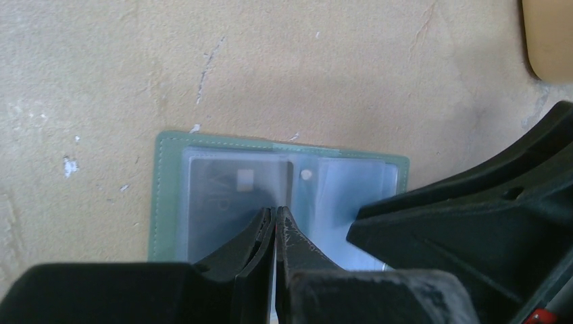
- the point at x=15, y=86 depth: 11.5 cm
- depth to the point at x=34, y=91: 11.7 cm
- deeper object, the point at x=500, y=302 vs the point at x=421, y=76: The point at x=421, y=76
- point-to-point distance the point at x=15, y=86–the point at x=500, y=302: 22.1 cm
